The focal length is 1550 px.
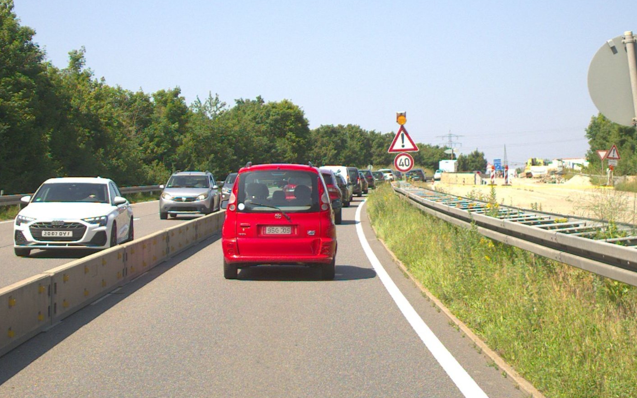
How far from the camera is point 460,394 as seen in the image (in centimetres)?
1101

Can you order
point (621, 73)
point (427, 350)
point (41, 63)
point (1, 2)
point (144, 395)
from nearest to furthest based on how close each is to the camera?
1. point (144, 395)
2. point (621, 73)
3. point (427, 350)
4. point (1, 2)
5. point (41, 63)

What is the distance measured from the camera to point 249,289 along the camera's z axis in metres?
20.1

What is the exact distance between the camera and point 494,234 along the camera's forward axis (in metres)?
21.3

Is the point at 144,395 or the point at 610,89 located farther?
the point at 610,89

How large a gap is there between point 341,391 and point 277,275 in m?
12.0

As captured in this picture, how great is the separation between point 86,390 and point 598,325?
412 cm

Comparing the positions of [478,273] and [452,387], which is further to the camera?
[478,273]

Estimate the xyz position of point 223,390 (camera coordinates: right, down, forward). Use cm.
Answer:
(-67, 135, 1098)

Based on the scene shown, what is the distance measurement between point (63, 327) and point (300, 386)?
436cm

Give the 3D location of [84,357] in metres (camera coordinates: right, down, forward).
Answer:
(-1.93, 1.30, 12.79)

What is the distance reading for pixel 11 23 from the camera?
6307 cm

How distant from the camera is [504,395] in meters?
10.9

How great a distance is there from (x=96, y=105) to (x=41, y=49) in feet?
21.9

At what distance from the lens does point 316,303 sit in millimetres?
18359

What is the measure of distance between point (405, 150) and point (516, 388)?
4763 centimetres

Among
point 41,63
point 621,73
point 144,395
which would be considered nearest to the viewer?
point 144,395

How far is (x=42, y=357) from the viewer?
12.8m

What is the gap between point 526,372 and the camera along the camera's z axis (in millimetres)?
11403

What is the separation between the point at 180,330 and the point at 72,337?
44.5 inches

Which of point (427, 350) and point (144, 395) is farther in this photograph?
point (427, 350)

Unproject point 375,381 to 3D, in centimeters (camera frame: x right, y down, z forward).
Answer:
(42, 134, 1149)

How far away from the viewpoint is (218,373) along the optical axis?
12.1 m
